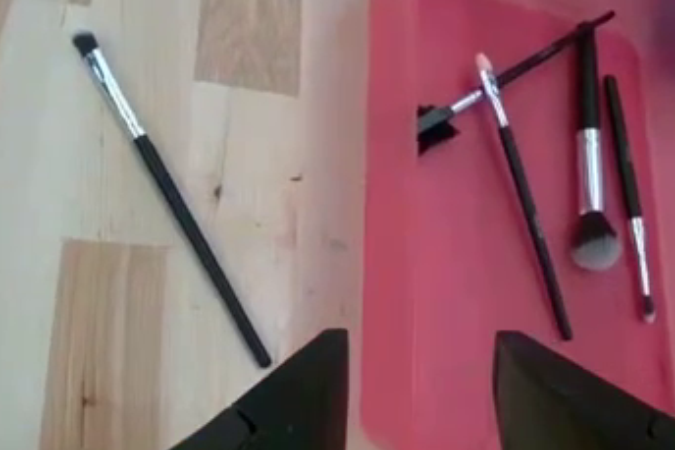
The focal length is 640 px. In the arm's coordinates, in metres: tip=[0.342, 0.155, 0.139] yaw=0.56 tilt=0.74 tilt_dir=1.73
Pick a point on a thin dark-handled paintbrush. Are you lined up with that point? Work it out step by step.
Thin dark-handled paintbrush: pixel (85, 44)
Where the gripper would land, going straight down: (258, 406)
Error right in the image ≈ -0.080 m
Error up in the image ≈ 0.138 m
Image right, in the arm's axes = (cos(yaw), sin(yaw)) = (cos(0.56), sin(0.56)) = (0.847, 0.531)
Image up, in the arm's axes = (-sin(yaw), cos(yaw)) = (-0.531, 0.847)
Move = error right · image right + error up · image up = -0.080 · (0.847, 0.531) + 0.138 · (-0.531, 0.847) = (-0.141, 0.074) m
New position = tip + move = (0.342, 0.155) + (-0.141, 0.074) = (0.201, 0.229) m
Distance to move = √((-0.141)² + 0.074²) = 0.159 m
Lined up (within 0.02 m)? 0.159 ≥ 0.02, so no
